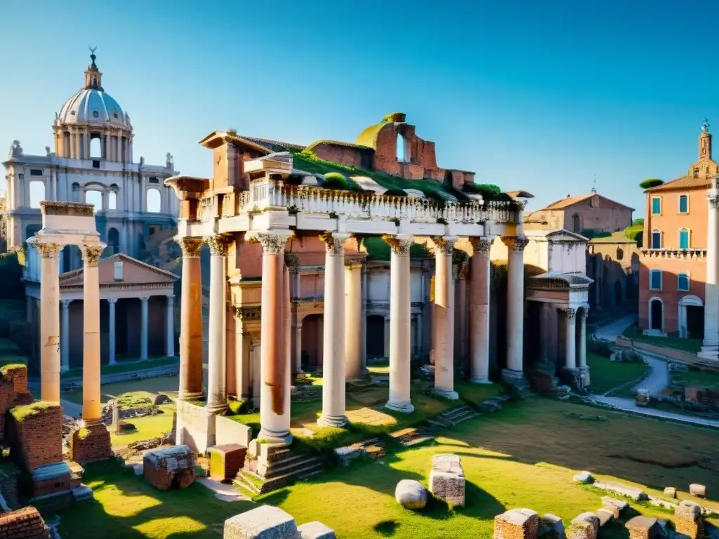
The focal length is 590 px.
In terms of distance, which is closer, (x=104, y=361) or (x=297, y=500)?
(x=297, y=500)

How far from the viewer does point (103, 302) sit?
155 feet

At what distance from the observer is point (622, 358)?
3819 cm

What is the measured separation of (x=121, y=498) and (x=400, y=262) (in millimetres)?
11390

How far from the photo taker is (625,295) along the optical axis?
60.0m

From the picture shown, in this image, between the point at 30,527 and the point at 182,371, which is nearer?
the point at 30,527

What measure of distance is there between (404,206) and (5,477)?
47.1ft

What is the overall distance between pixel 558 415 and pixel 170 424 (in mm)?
17993

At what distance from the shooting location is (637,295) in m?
59.5

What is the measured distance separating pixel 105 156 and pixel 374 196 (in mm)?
59090

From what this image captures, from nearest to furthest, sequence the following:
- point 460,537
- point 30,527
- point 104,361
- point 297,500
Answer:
point 30,527 → point 460,537 → point 297,500 → point 104,361

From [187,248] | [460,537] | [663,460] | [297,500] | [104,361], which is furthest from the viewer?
[104,361]

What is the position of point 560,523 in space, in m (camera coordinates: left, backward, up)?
(-4.37, -12.86, -5.51)

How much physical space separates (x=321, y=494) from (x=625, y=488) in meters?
7.87

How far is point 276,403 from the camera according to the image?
17.4 m

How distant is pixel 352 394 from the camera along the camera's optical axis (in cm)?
2433

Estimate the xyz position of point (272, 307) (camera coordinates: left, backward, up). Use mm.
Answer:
(2527, -17266, -1115)

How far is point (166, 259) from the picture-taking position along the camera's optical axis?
6531 cm

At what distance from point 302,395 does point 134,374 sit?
78.7 ft

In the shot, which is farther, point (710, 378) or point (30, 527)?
point (710, 378)

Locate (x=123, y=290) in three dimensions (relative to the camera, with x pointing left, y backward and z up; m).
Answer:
(18.64, -46.75, -1.69)

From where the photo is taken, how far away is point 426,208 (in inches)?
867

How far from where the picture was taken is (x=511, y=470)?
1695 cm
